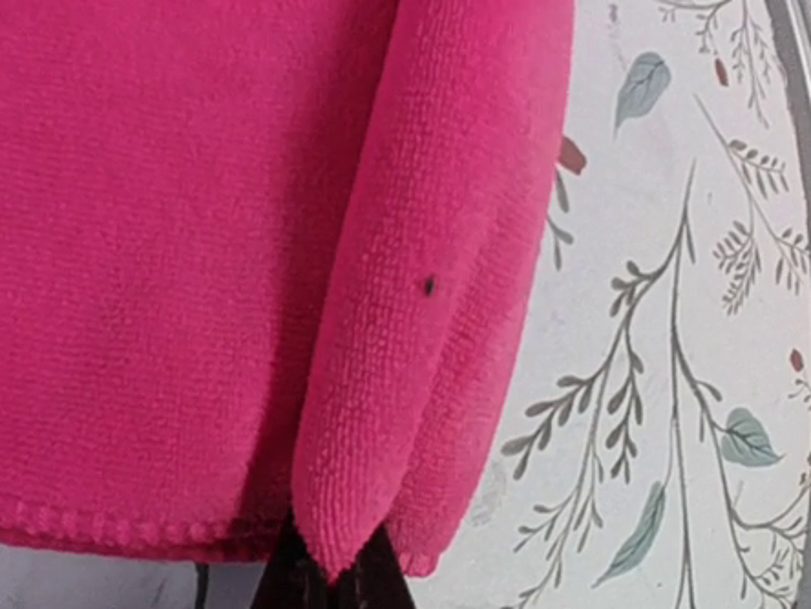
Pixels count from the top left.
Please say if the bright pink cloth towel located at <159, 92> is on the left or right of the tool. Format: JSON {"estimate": "left"}
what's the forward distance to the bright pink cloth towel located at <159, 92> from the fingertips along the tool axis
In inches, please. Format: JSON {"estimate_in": 1.0}
